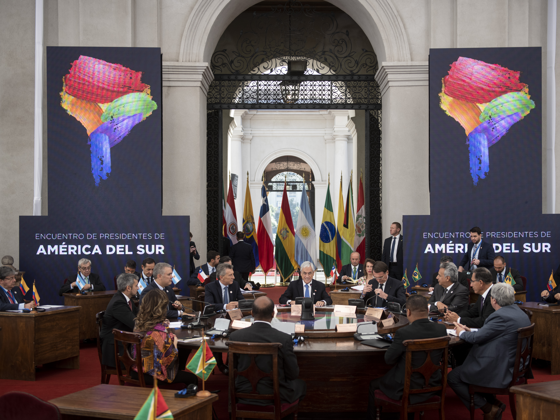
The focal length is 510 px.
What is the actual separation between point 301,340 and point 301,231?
28.0 feet

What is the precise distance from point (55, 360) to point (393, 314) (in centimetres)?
356

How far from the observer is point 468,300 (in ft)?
17.8

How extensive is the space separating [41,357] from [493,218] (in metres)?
6.26

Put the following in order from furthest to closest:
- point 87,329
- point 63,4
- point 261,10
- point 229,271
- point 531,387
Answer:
point 261,10 > point 63,4 > point 87,329 > point 229,271 > point 531,387

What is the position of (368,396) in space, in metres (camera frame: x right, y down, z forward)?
(0.67, 1.41, 3.80)

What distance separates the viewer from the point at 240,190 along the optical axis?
18294 millimetres

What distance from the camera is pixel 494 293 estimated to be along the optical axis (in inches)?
150

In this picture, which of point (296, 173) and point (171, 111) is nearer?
point (171, 111)

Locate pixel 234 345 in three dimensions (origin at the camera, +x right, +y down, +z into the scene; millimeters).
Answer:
(-285, 847, 3153)

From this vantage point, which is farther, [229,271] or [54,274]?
[54,274]

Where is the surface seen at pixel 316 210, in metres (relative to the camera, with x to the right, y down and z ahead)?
(1.35, 0.01, 18.47)

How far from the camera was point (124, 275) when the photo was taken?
15.0 ft

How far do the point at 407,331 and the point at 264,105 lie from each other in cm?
666

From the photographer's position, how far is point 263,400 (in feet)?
10.7

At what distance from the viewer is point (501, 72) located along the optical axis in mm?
7598

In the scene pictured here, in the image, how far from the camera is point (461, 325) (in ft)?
13.0

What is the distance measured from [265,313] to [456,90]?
5669 millimetres

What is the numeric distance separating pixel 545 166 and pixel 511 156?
1.17 metres

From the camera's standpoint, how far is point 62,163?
7587 millimetres

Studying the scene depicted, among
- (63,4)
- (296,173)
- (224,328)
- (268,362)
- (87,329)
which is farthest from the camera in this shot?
(296,173)

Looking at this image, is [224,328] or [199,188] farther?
[199,188]

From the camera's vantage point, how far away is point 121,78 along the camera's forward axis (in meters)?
7.66
